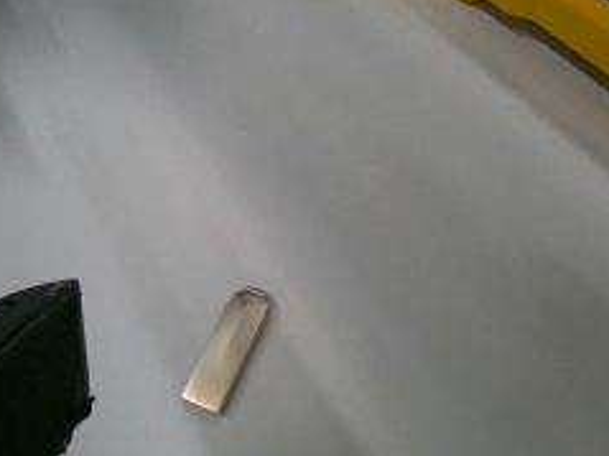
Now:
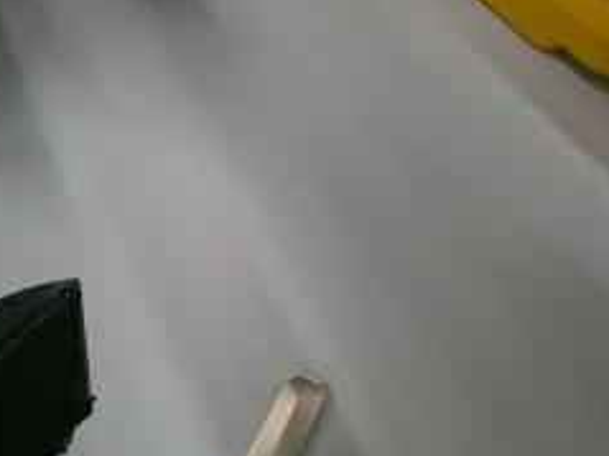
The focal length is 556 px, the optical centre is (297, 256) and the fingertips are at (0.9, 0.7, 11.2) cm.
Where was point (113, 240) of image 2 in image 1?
[78, 192]
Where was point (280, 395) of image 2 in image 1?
[228, 307]
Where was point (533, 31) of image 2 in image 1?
out of view
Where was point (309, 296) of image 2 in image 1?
[255, 223]
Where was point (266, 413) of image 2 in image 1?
[215, 324]
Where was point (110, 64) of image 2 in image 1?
[71, 38]
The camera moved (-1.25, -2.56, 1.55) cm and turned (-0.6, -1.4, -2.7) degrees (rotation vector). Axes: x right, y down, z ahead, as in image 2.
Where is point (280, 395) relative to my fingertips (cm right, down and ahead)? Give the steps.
Same point in image 1: (228, 307)
Lens distortion: small
Without the rotation = (228, 307) rotated by (0.6, 1.4, 2.7) degrees = (240, 298)
Shift in y = 298 - 395 = -97 px
Pixels from centre = 298 - 256 = 42 px
Depth = (focal length * move down - pixels from centre * move ahead) / shift = (556 * (-2.56) - 42 * 1.55) / (-97) = (-1423.36 - 65.1) / (-97) = -1488.46 / (-97) = 15.3 cm
Right of the camera = (x - centre x) * depth / focal length = (280 - 297) * 15.3 / 556 = -0.5 cm
Down from the camera = (y - centre y) * depth / focal length = (395 - 256) * 15.3 / 556 = 3.8 cm
From the fingertips = (right, down, depth) - fingertips = (-0.5, 3.8, 15.3) - (0.9, 0.7, 11.2) = (-1.4, 3.1, 4.1) cm
Between the fingers? no
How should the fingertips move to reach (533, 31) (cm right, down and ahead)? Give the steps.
Same point in image 1: out of view, so can't triangulate
Depth by eye: about 20.7 cm
Right of the camera: about 8.9 cm
Down from the camera: about -8.5 cm
From the fingertips = (right, down, depth) - fingertips = (8.9, -8.5, 20.7) - (0.9, 0.7, 11.2) = (8.0, -9.2, 9.5) cm
Between the fingers? no
